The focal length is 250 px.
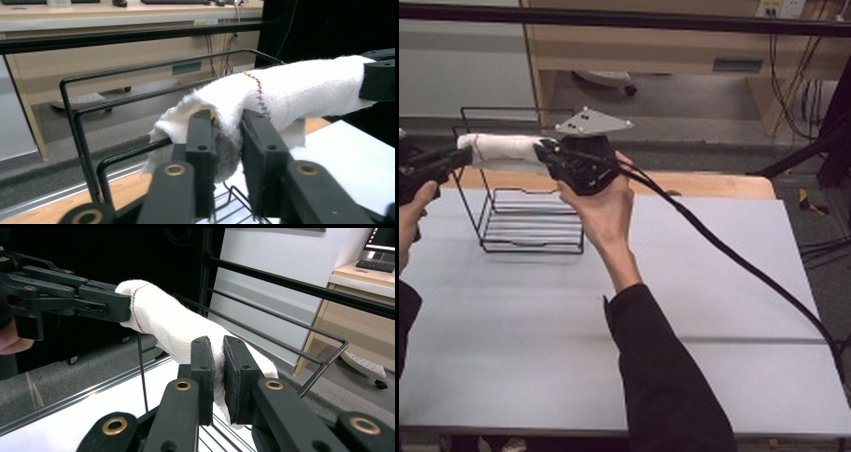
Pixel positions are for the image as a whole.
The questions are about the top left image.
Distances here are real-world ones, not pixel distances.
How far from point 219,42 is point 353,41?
767mm

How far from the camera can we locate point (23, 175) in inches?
49.03

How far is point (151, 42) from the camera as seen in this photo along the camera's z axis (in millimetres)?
1407

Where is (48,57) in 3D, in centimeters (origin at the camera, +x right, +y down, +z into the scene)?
(-69.4, -25.3, 116.4)

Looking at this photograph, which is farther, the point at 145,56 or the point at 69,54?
the point at 145,56

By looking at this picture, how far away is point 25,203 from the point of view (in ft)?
3.621

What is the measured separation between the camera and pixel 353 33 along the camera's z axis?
1.301 metres

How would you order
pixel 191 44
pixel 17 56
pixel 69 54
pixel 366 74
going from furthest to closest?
pixel 191 44, pixel 69 54, pixel 17 56, pixel 366 74

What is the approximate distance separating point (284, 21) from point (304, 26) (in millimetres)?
148

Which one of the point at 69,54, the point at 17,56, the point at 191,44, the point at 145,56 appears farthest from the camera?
the point at 191,44

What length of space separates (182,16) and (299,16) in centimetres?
66.5

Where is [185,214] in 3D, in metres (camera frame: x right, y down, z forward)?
(-0.003, 0.022, 0.053)

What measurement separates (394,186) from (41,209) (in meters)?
0.649

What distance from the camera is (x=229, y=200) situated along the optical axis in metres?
0.419

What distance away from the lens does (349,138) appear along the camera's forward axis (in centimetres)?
60.7

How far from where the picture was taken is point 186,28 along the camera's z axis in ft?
3.609

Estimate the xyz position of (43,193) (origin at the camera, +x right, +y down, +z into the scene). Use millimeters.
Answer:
(-727, 384, 1160)

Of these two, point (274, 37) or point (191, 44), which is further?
point (191, 44)

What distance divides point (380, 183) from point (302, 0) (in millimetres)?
1176

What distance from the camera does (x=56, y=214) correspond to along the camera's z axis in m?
0.407

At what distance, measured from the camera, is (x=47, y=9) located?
111.3cm

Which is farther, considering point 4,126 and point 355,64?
point 4,126

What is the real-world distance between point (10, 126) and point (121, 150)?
54.2cm
